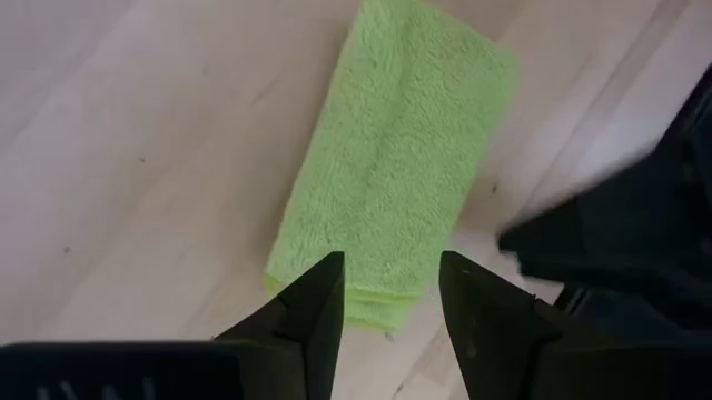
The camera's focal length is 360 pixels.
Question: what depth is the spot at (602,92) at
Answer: 262 mm

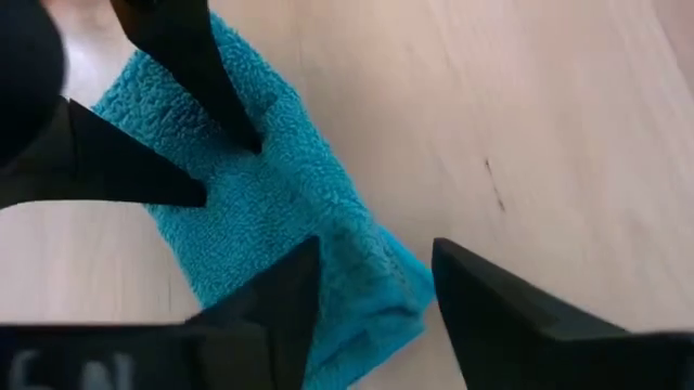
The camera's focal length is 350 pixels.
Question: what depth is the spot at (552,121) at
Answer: 138 mm

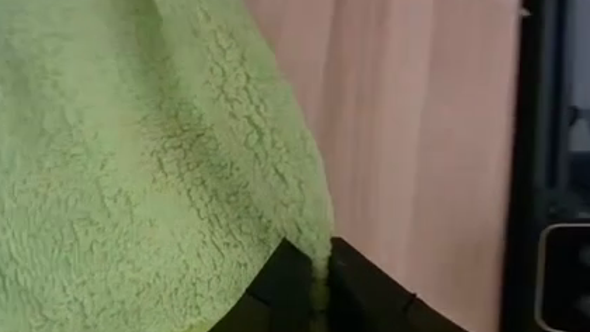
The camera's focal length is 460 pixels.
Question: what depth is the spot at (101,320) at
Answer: 142 mm

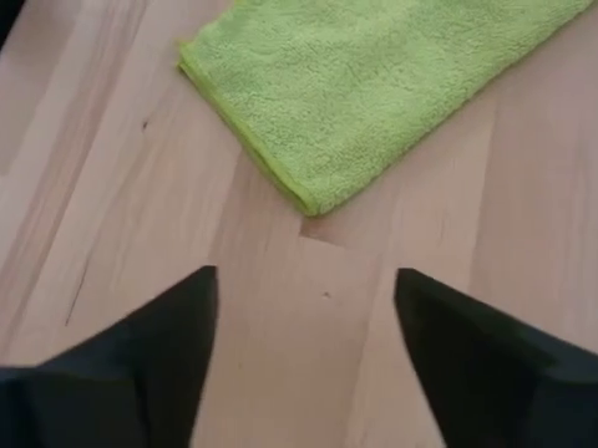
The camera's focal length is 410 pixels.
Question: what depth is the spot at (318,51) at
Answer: 259 mm

